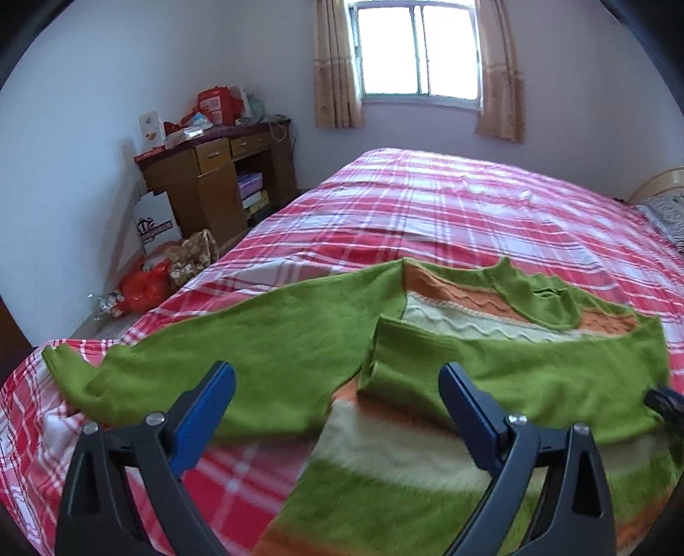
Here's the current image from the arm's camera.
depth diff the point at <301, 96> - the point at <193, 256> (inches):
18
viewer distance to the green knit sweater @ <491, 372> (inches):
6
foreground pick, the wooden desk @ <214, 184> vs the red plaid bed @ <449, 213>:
red plaid bed
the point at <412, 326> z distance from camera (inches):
7
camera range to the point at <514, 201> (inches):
19
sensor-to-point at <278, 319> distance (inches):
8
